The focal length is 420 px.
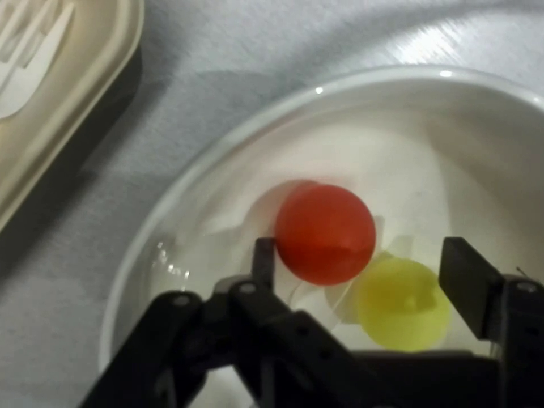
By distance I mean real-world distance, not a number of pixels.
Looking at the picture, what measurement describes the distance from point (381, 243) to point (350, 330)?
0.043 meters

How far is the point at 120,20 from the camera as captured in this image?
4.46 inches

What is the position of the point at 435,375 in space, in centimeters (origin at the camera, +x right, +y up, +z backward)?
(3.5, -3.7, -8.9)

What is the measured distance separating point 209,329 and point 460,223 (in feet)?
0.409

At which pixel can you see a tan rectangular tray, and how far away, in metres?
(84, 84), 0.116 metres

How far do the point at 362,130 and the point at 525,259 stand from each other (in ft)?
0.282

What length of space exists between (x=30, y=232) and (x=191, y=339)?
0.362 ft

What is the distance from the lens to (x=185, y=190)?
104mm

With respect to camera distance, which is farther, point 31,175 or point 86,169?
point 86,169

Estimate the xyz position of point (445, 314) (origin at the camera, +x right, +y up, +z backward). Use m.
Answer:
(0.074, -0.047, -0.176)

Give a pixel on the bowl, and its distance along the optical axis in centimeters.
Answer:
(525, 170), 14.2 centimeters

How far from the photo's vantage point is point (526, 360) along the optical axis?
84 millimetres

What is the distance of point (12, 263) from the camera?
182 millimetres

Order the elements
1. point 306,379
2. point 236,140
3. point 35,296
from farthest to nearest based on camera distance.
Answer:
point 35,296 > point 236,140 > point 306,379

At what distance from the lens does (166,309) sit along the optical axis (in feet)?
0.362

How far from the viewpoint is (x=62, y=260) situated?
185 millimetres

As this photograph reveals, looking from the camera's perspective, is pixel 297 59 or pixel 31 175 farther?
pixel 297 59

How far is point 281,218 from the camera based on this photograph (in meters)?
0.156

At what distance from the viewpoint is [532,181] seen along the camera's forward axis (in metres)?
0.144
